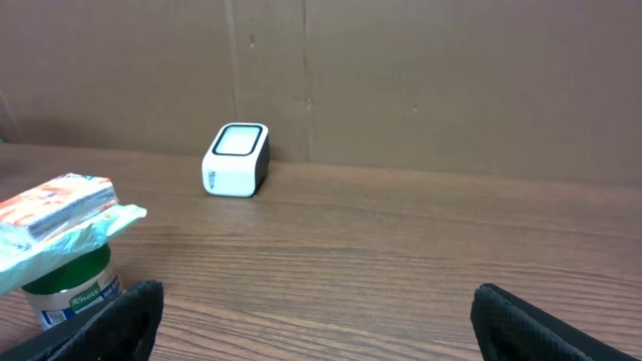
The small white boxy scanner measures 4.3 inches across.
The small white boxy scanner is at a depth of 20.5 inches.
